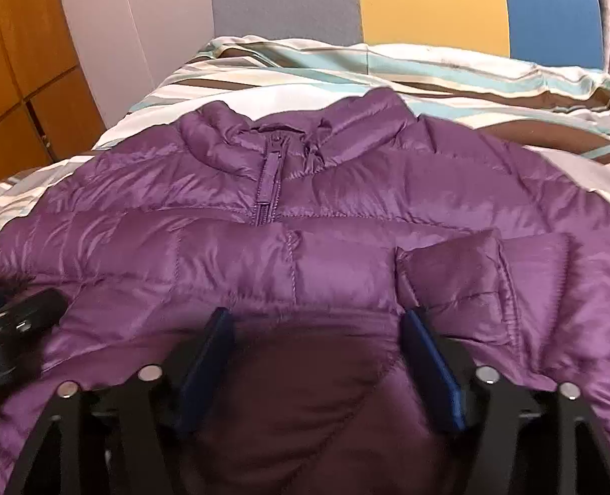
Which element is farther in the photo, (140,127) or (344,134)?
(140,127)

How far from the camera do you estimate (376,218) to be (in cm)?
14.7

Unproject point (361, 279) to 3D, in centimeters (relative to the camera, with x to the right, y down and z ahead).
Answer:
(2.3, 1.3, 12.7)

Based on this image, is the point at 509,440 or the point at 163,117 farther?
the point at 163,117

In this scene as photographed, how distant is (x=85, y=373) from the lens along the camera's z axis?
0.096m

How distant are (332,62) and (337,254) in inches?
22.49

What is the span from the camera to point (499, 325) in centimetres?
9.9

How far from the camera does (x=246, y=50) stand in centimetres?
57.0

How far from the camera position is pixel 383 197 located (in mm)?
151

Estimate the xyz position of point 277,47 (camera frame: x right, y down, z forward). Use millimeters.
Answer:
(-63, -435, 571)

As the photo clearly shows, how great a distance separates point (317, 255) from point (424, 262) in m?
0.047

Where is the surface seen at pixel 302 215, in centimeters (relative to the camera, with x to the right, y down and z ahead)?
(-0.1, -1.6, 15.7)

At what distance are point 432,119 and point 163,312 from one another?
19.9 centimetres

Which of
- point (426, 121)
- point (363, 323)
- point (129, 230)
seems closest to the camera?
point (363, 323)

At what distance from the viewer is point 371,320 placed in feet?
0.381

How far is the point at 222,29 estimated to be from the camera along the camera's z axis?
0.609 metres

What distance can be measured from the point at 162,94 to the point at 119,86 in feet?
3.185

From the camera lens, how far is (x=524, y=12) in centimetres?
43.4

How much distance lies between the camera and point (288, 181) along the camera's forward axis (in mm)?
175

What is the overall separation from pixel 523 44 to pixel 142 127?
2.731ft

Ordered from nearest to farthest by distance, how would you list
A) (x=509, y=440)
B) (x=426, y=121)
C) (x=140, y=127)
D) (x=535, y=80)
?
(x=509, y=440), (x=426, y=121), (x=140, y=127), (x=535, y=80)

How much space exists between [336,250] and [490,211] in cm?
8.1

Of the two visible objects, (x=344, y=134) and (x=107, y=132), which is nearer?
(x=344, y=134)
